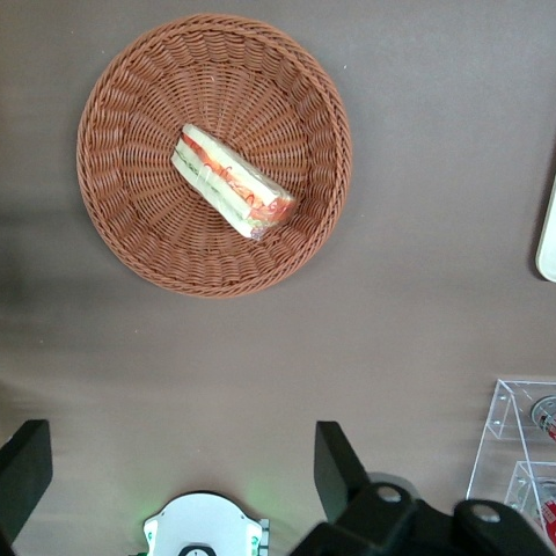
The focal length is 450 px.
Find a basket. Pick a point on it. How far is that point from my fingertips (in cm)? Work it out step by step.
Where the fingertips would meet: pixel (186, 428), depth ≈ 16.3 cm
Basket: pixel (231, 75), depth ≈ 48.3 cm
Forward = object depth - fingertip depth = 48.3 - 16.3 = 32.0 cm
Right of the fingertips ≈ 2.4 cm
Down from the fingertips ≈ -27.7 cm
Distance = sqrt(forward^2 + right^2 + down^2) = sqrt(32.0^2 + 2.4^2 + (-27.7)^2) = 42.4 cm
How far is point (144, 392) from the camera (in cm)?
64.1
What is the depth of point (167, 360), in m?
0.623
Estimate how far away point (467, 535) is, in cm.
9.1
